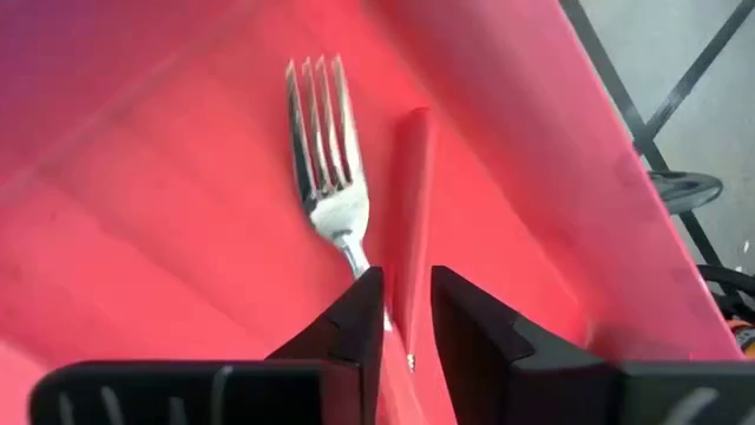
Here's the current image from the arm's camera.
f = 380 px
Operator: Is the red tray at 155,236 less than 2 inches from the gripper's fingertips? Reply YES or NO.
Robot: NO
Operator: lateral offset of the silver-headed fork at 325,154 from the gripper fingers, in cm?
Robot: Left: 3.0 centimetres
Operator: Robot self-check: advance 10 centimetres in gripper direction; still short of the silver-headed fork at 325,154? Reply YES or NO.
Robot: NO
